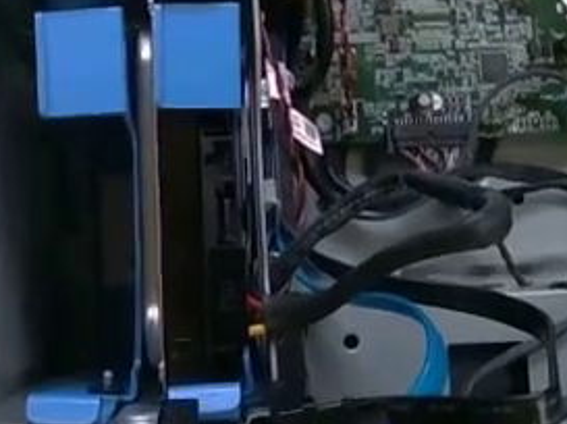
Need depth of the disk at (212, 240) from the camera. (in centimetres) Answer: ~19.7 cm
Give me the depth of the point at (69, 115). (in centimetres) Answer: ~19.1 cm
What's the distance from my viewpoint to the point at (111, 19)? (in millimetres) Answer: ~195 mm
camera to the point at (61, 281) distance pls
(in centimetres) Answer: ~29.1 cm
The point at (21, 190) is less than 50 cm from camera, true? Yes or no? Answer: yes
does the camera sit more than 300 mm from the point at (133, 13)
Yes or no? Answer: no
